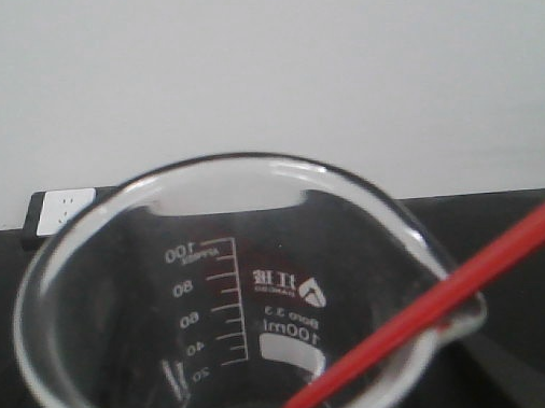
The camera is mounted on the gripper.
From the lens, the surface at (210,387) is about 14.1 centimetres away.
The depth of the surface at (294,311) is 13.5 centimetres.
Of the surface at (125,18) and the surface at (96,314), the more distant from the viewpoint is the surface at (125,18).
